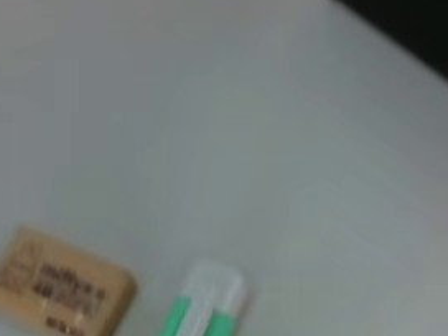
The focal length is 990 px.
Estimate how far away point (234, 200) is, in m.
0.250
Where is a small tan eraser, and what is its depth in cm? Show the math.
Location: (50, 287)
Endpoints: (41, 331), (78, 249)
Size in pixels = sqrt((78 - 41)^2 + (331 - 249)^2) = 90 px
Real size ≈ 2.2 cm
Depth = focal length * real size / size in pixels = 990 * 2.2 / 90 = 24.2 cm
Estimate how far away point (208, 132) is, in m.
0.257
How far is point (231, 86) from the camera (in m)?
0.260
